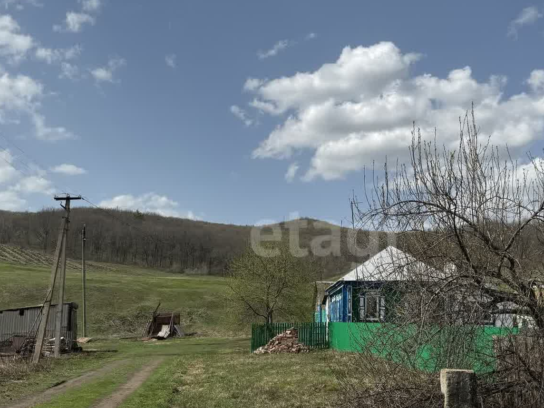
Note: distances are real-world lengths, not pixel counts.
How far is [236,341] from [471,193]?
3523cm

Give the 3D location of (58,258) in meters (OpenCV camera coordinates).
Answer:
(-9.71, 2.57, 26.04)

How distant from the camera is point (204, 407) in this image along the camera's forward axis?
11881mm

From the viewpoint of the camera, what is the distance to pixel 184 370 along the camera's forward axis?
20.0 meters

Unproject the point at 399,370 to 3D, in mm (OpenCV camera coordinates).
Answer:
(1961, 2558, 8097)

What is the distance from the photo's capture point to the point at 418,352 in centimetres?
760

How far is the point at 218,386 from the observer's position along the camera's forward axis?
49.8 ft

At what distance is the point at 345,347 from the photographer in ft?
80.7

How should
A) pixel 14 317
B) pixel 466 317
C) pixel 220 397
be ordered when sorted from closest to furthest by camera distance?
1. pixel 466 317
2. pixel 220 397
3. pixel 14 317

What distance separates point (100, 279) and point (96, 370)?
57.3 meters

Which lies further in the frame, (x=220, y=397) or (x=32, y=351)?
(x=32, y=351)

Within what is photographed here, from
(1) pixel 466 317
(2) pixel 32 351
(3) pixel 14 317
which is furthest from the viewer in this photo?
(3) pixel 14 317

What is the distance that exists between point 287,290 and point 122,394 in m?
25.9

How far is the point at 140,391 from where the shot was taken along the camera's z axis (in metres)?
14.6

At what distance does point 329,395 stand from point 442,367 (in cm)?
581

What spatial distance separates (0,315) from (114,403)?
877 inches

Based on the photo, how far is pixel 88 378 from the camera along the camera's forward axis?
17958 millimetres

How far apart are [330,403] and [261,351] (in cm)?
1746

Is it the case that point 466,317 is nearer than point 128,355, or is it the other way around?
point 466,317

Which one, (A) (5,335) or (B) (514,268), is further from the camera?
(A) (5,335)

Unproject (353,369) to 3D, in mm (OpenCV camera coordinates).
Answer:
(1962, 4002, 12841)

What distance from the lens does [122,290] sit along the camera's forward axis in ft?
220

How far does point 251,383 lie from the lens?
1576cm
